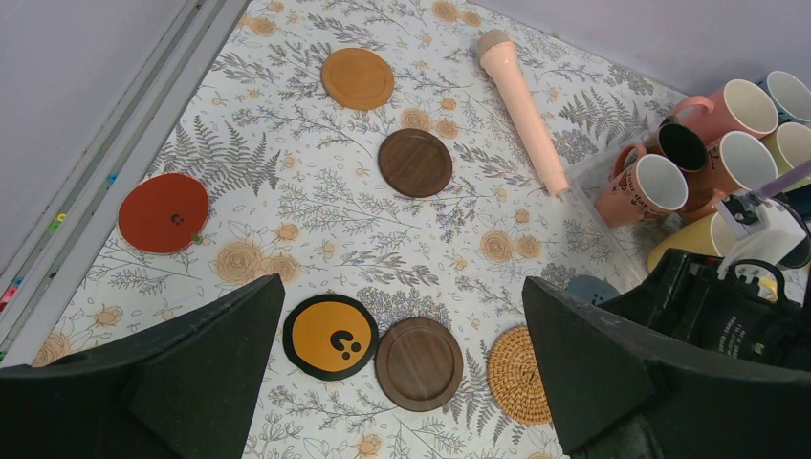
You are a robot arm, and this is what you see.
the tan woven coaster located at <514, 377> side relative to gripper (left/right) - Right
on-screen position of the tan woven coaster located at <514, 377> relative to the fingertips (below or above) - Below
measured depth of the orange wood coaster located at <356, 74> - 51.0 centimetres
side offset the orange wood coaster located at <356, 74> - 6.2 centimetres to the left
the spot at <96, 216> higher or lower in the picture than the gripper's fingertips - Higher
